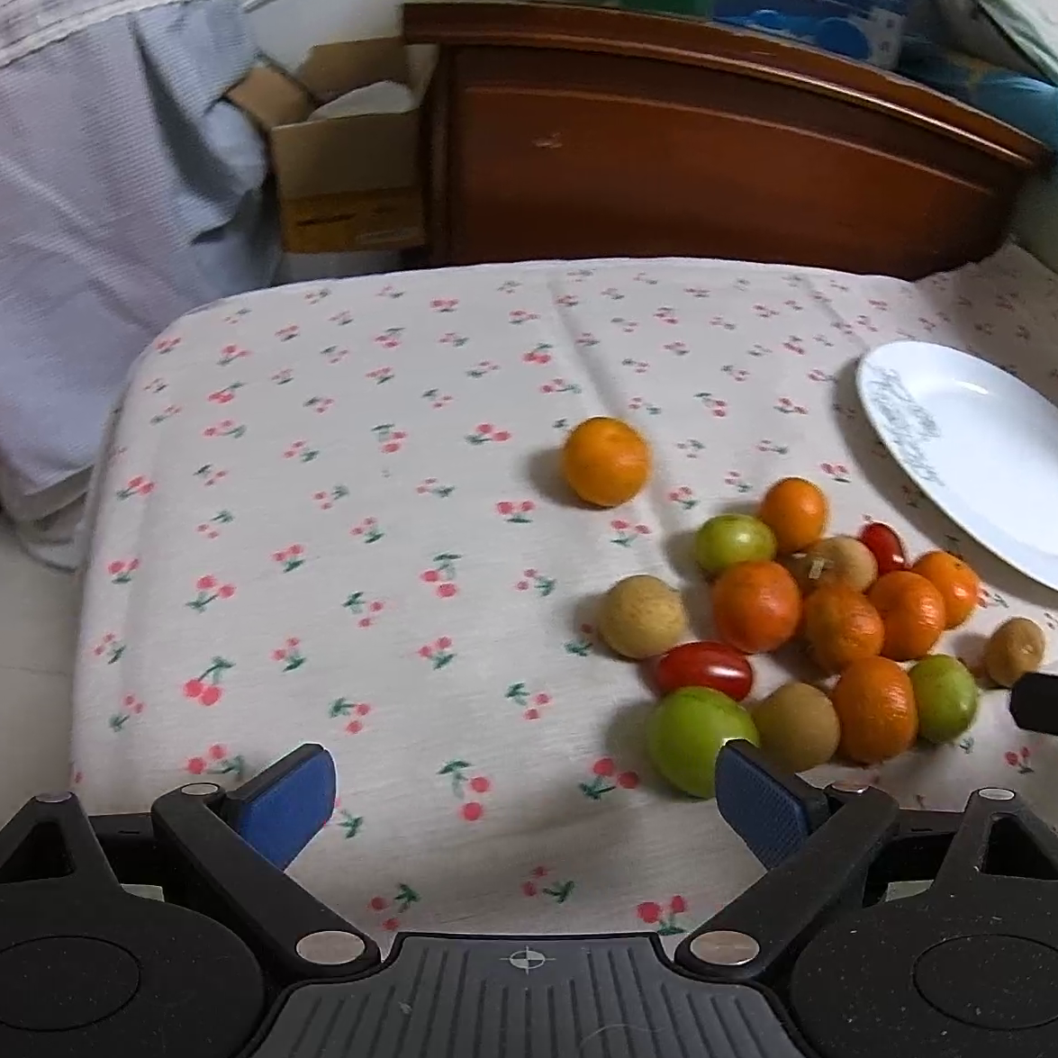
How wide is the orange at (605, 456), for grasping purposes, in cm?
3.3
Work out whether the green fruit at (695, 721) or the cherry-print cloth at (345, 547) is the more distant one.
cherry-print cloth
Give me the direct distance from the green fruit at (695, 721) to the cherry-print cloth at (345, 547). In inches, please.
5.4
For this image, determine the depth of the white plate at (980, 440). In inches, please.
12.5
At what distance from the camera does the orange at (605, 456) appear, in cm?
24.4
